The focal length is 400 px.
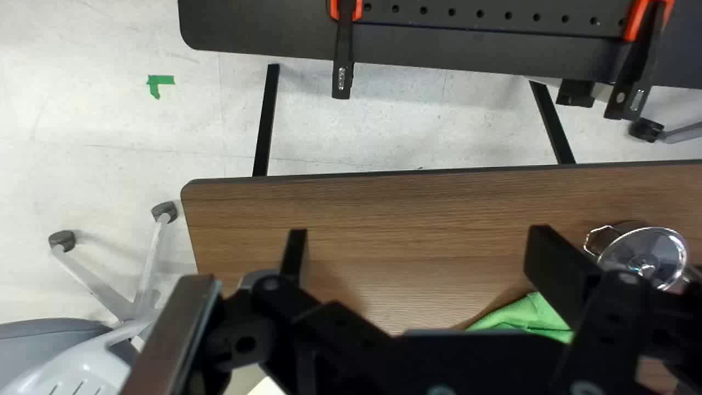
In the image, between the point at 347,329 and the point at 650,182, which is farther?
the point at 650,182

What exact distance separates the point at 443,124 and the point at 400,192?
0.766 m

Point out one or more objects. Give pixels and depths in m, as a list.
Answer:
- lid (661,247): 0.445 m

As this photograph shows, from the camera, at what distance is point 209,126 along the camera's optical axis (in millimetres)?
1213

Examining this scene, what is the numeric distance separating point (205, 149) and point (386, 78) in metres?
0.591

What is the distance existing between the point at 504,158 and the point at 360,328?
1229 mm

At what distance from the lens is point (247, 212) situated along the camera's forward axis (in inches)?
19.04

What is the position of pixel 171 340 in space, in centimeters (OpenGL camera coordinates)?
(-4.1, -3.2, -9.1)

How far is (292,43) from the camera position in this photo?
0.405 meters

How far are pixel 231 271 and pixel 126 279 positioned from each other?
1.178 m

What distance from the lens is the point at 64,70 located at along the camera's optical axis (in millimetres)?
1158

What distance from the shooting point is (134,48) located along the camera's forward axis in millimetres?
1125

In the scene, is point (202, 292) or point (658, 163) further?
point (658, 163)

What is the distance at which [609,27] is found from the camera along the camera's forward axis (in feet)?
1.241

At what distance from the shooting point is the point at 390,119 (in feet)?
3.838

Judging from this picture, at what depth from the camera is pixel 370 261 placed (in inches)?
19.83

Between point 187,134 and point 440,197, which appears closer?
point 440,197

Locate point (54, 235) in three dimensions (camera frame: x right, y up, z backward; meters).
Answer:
(-1.003, -0.124, -1.358)
